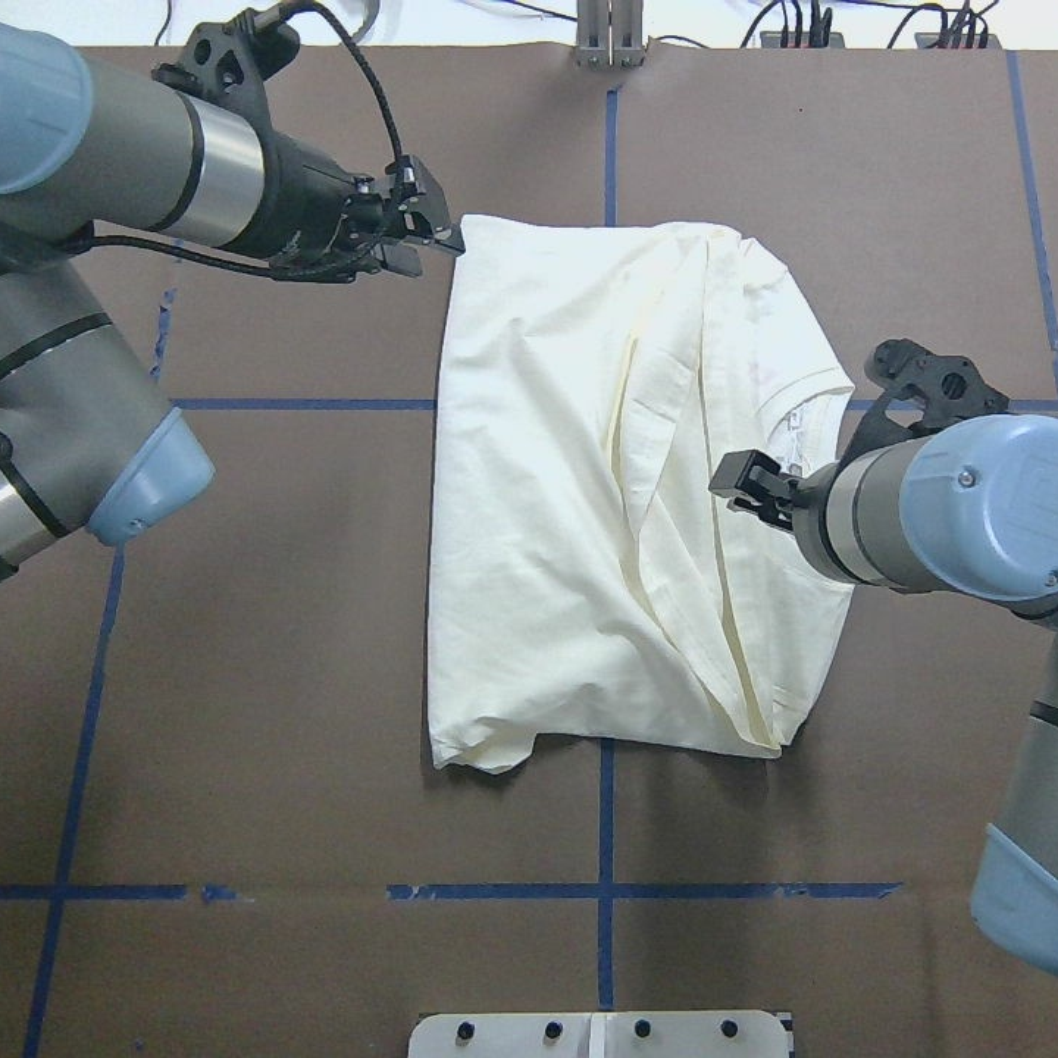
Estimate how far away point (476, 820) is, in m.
0.771
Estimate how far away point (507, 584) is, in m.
0.824
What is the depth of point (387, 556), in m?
0.849
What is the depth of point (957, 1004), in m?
0.733
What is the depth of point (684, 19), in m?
1.197
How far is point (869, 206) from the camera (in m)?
0.974
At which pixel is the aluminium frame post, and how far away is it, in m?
(609, 33), 0.991 m
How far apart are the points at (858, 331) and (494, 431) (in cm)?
34.1
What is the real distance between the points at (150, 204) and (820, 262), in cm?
60.8
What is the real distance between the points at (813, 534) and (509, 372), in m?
0.406
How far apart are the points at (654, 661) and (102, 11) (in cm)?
103.4
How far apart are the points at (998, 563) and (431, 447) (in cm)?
57.9
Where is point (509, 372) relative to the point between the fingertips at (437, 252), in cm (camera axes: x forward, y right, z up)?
15.0, 3.4, -6.5
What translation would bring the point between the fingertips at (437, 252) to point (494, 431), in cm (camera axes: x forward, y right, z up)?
12.1, 2.5, -11.9
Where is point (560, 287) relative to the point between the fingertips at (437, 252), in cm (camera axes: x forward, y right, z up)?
16.3, 7.8, 1.3
